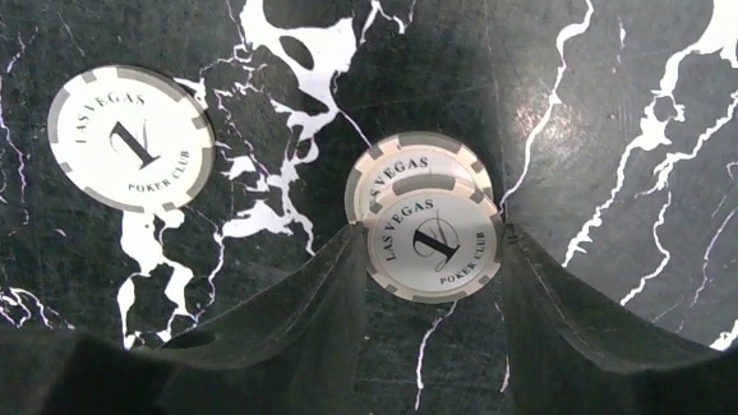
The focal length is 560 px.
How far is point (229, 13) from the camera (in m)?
0.129
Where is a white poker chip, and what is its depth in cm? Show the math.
Position in the image: (129, 125)
Endpoints: (49, 138), (212, 138)
Span in the image = 212 - 49 = 163 px
Actual span ≈ 4.0 cm
Depth = focal length · actual span / span in the image = 560 · 4.0 / 163 = 13.7 cm
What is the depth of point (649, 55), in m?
0.138
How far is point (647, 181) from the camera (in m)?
0.154
